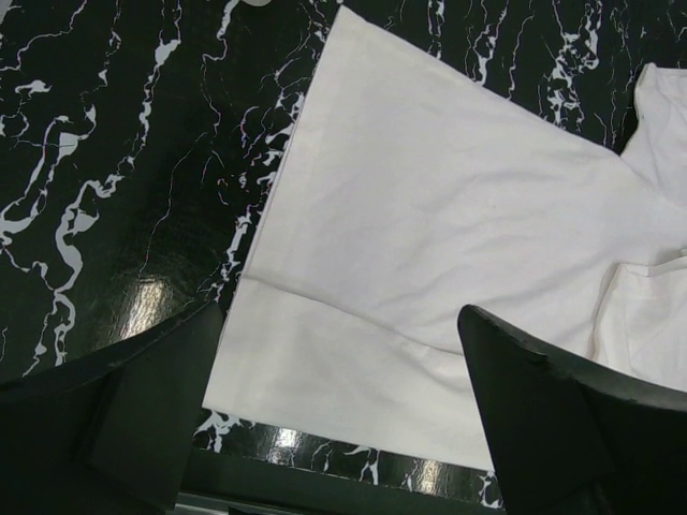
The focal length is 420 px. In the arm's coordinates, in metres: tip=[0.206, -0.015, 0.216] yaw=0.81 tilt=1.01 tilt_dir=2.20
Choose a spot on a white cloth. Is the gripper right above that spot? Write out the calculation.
White cloth: at (425, 199)
Where the gripper would land: (272, 312)
Error right in the picture ≈ 0.141 m
Error up in the picture ≈ 0.110 m
Picture right, in the arm's axes = (cos(yaw), sin(yaw)) = (cos(0.81), sin(0.81)) = (0.689, 0.724)
Picture up, in the arm's axes = (-sin(yaw), cos(yaw)) = (-0.724, 0.689)
Move = error right × picture right + error up × picture up = 0.141 × (0.689, 0.724) + 0.110 × (-0.724, 0.689) = (0.018, 0.178) m
Target = tip + move = (0.206, -0.015) + (0.018, 0.178) = (0.224, 0.163) m
Length of the move = √(0.018² + 0.178²) = 0.179 m
Lined up (within 0.02 m)? 0.179 ≥ 0.02, so no
